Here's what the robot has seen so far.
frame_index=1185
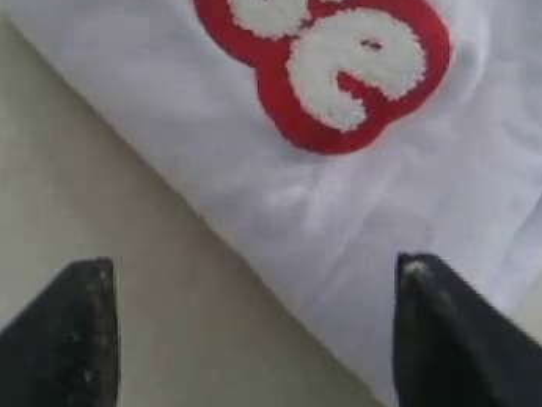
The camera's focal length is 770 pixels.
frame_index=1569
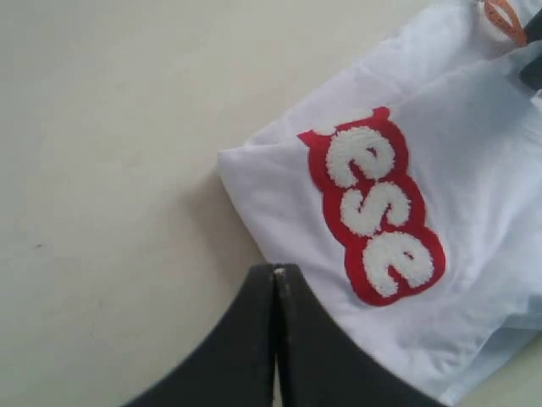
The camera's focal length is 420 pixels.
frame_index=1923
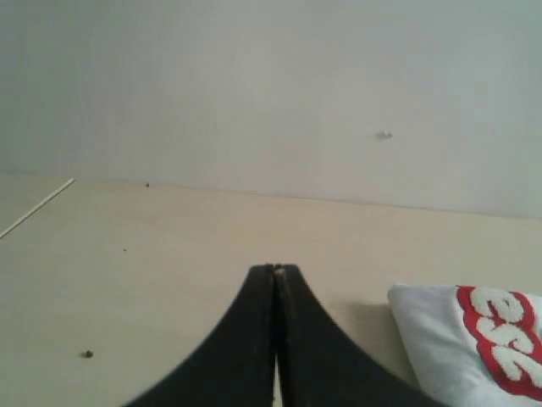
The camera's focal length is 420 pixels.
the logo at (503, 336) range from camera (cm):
36.0
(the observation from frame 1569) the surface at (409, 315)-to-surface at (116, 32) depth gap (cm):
5.0
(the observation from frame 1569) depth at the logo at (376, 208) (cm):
31.8
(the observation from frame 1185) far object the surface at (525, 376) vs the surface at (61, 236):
surface at (61, 236)
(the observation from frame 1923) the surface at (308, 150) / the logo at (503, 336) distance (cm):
39.3
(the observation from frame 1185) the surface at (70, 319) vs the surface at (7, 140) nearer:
surface at (70, 319)
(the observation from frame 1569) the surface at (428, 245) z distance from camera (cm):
31.2
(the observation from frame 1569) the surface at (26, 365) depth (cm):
27.6
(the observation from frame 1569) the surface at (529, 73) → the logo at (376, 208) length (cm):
17.0
